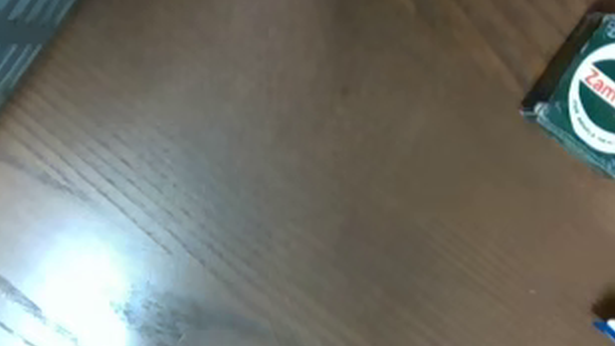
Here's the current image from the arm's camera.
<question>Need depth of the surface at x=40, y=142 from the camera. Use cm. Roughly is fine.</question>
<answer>33 cm</answer>
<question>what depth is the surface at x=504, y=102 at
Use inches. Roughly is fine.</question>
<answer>14 in</answer>
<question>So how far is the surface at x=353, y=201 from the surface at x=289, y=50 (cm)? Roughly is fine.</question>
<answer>9 cm</answer>
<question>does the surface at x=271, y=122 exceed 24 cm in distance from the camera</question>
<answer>yep</answer>
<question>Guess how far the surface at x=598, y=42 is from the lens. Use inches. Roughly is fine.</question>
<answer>13 in</answer>
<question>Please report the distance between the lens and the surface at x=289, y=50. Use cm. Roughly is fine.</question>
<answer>34 cm</answer>
